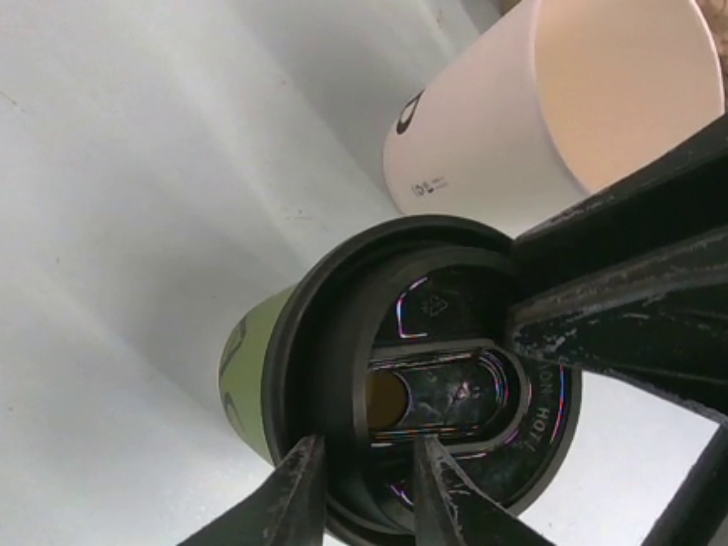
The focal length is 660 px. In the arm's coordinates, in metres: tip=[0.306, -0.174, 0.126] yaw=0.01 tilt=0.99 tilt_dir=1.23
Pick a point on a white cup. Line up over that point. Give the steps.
White cup: at (597, 74)
Going straight down, the gripper lands at: (369, 444)
Offset right in the image ≈ 0.119 m
Offset up in the image ≈ 0.128 m
Image right, in the arm's axes = (cos(yaw), sin(yaw)) = (cos(0.01), sin(0.01)) = (1.000, 0.010)
Image up, in the arm's axes = (-sin(yaw), cos(yaw)) = (-0.010, 1.000)
Move = offset right × image right + offset up × image up = 0.119 × (1.000, 0.010) + 0.128 × (-0.010, 1.000) = (0.118, 0.129) m
Target = tip + move = (0.306, -0.174) + (0.118, 0.129) = (0.424, -0.045) m
Distance to move = √(0.118² + 0.129²) = 0.175 m
Lined up before moving (within 0.02 m)? 0.175 ≥ 0.02, so no
